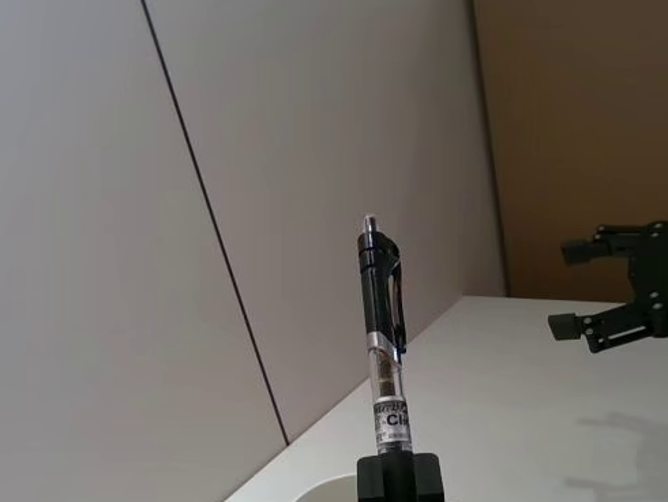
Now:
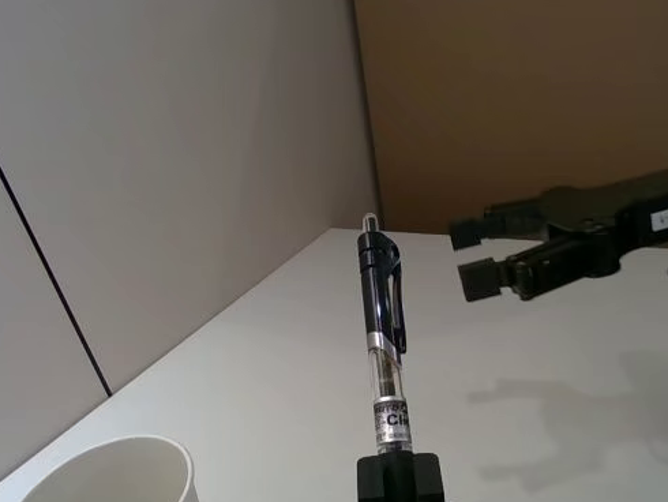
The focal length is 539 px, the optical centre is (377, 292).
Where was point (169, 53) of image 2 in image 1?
[342, 151]
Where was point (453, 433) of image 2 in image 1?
[614, 491]
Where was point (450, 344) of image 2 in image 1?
[598, 408]
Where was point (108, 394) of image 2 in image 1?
[285, 443]
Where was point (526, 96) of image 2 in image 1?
[655, 171]
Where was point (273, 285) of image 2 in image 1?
[416, 349]
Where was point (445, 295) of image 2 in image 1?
[585, 361]
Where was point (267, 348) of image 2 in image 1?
[421, 406]
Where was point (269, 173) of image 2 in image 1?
[413, 248]
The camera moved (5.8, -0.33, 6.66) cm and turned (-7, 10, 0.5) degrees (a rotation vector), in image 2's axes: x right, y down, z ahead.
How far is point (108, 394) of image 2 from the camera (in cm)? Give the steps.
Same point in image 1: (285, 443)
Lens distortion: small
Corrected for the turn = (285, 443) rotated by (7, -10, -0.5) degrees = (189, 380)
Parallax in x = 189 - 108 = 81 px
Pixels from centre = 189 - 377 = -188 px
Depth = (focal length × move right - pixels from centre × move ahead) / parallax = (539 × 5.8 - (-188) × 6.66) / 81 = (3126.2 - (-1252.08)) / 81 = 4378.28 / 81 = 54.1 cm
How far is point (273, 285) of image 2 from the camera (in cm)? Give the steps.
Same point in image 1: (416, 349)
Lens distortion: small
Corrected for the turn = (416, 349) rotated by (7, -10, -0.5) degrees = (322, 283)
Parallax in x = 322 - 273 = 49 px
Pixels from centre = 322 - 377 = -55 px
Depth = (focal length × move right - pixels from centre × move ahead) / parallax = (539 × 5.8 - (-55) × 6.66) / 49 = (3126.2 - (-366.3)) / 49 = 3492.5 / 49 = 71.3 cm
